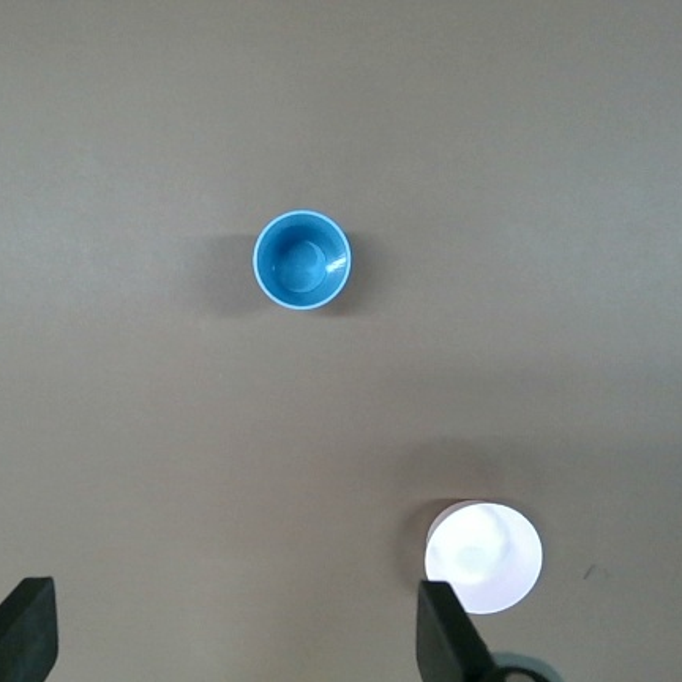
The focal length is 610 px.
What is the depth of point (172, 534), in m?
0.666
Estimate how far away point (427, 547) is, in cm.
61.9
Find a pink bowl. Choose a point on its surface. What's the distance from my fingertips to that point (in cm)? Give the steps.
Where the fingertips would meet: pixel (236, 617), depth ≈ 16.4 cm
Pink bowl: pixel (483, 556), depth ≈ 65.1 cm
Ahead = object depth − fingertip depth = 65.1 − 16.4 = 48.7 cm
Right of the fingertips ≈ 23.3 cm
Down from the fingertips ≈ 12.0 cm
Distance = √(ahead² + right² + down²) = √(48.7² + 23.3² + 12.0²) = 55.3 cm
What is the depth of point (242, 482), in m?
0.656
